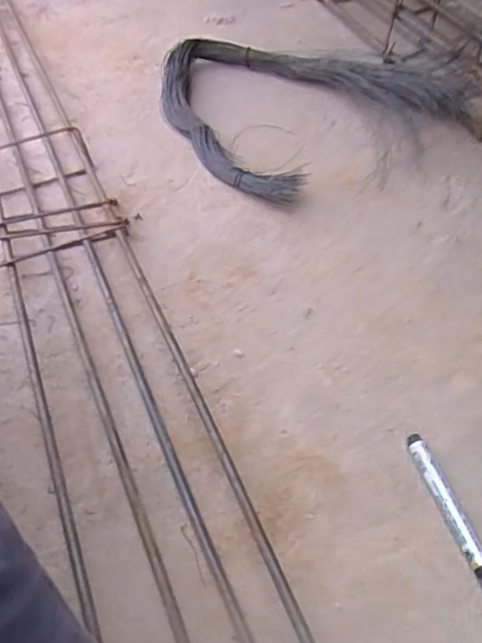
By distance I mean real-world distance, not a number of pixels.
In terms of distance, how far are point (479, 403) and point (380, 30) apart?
2.330ft

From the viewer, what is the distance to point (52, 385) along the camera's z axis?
59.9 cm

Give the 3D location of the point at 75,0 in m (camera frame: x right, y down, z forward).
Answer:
(-0.319, -0.618, 1.159)

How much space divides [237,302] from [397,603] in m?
0.328

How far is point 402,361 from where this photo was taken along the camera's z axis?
1.959ft

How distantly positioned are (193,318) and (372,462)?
23.7cm

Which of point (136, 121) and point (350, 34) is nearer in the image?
point (136, 121)

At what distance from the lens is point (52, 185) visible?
0.803 m

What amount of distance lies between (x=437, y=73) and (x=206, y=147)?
33.4 cm

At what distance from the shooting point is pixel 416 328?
62.3 centimetres

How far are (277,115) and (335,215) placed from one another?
0.784 feet

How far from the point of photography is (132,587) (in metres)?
0.479

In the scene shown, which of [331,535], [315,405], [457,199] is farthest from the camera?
[457,199]

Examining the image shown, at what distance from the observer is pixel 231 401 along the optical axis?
0.577 meters

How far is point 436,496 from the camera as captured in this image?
496 mm

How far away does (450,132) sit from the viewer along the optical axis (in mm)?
812

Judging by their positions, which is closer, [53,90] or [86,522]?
[86,522]

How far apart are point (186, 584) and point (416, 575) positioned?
0.177 metres

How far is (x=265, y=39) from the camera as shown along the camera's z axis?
0.953 metres

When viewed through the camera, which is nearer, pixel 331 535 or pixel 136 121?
pixel 331 535

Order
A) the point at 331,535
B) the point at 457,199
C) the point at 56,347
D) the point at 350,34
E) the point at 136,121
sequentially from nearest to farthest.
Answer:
the point at 331,535 → the point at 56,347 → the point at 457,199 → the point at 136,121 → the point at 350,34

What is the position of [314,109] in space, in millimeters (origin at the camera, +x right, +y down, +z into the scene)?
(105, -304, 873)

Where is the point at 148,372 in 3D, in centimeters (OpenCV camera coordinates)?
(-9.3, 5.1, 60.9)
